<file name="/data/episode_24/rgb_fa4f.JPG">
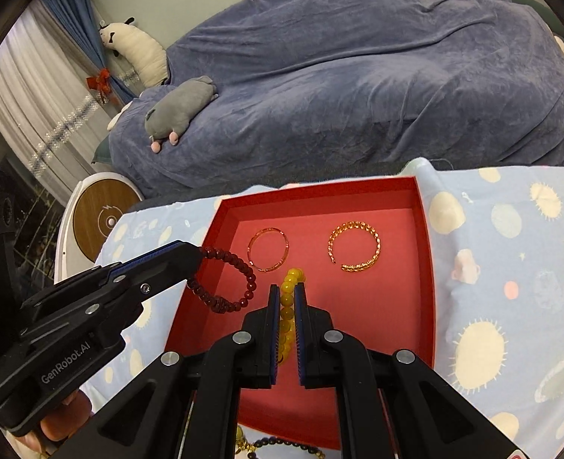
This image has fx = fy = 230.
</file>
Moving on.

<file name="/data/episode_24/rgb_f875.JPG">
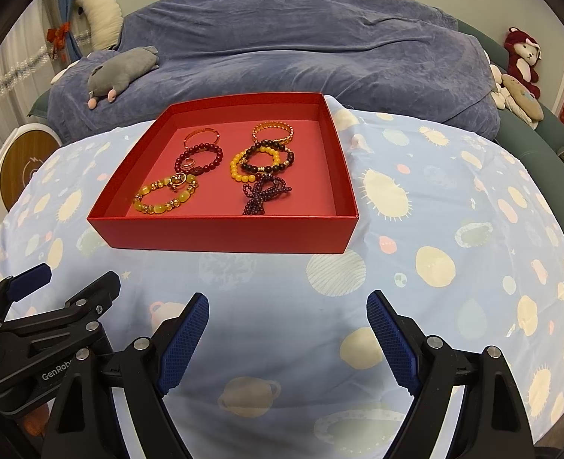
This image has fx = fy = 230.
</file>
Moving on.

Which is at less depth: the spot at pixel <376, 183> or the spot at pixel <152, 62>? The spot at pixel <376, 183>.
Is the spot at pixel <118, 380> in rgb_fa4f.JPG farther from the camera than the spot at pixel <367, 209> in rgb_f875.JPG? Yep.
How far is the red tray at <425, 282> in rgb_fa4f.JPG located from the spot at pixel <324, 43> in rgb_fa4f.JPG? 1041 millimetres.
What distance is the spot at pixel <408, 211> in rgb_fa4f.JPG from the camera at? 234 millimetres.
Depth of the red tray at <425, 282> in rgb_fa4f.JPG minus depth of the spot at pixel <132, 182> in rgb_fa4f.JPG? -907 millimetres.
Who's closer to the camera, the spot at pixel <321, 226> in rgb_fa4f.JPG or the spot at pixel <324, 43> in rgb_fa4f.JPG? The spot at pixel <321, 226> in rgb_fa4f.JPG.
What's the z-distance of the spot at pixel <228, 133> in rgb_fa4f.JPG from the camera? 789 millimetres.
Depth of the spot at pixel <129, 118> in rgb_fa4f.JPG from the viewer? 963 millimetres.
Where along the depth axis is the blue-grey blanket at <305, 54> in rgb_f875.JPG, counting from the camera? 794 millimetres.
